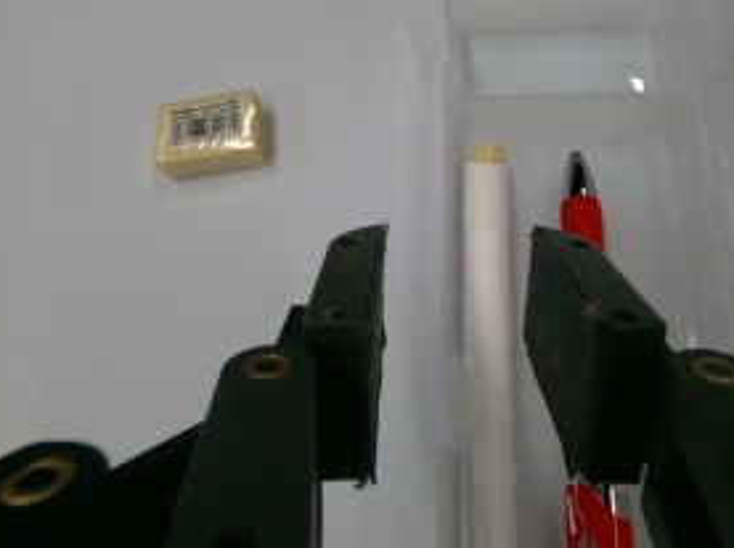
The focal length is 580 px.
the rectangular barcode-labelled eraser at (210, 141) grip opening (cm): 2.3
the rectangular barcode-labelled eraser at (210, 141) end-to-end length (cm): 3.5
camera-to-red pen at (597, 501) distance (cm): 13.3
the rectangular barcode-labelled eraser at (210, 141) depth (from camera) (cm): 18.0
